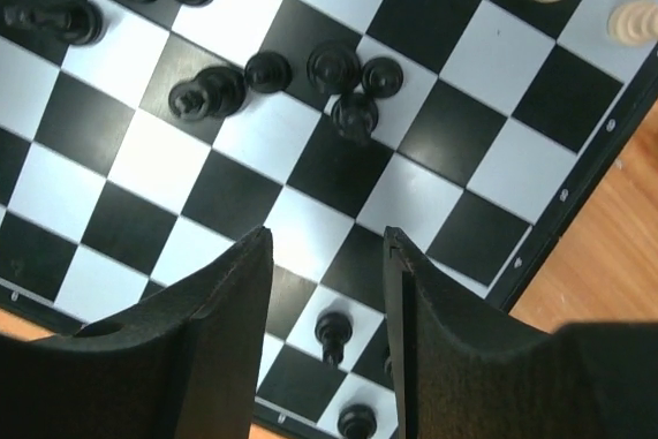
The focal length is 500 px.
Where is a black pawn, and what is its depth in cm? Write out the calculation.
Position in the image: (332, 334)
Opposite edges: (323, 360), (340, 312)
Apparent span = sqrt((340 - 323)**2 + (360 - 312)**2) = 51 px
Real span ~ 2.1 cm
Depth = focal length * real span / apparent span = 500 * 2.1 / 51 = 20.6 cm
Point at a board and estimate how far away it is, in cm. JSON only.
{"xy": [151, 158], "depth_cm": 19.3}
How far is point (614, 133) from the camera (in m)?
0.19
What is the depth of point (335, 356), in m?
0.20
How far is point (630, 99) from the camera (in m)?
0.19
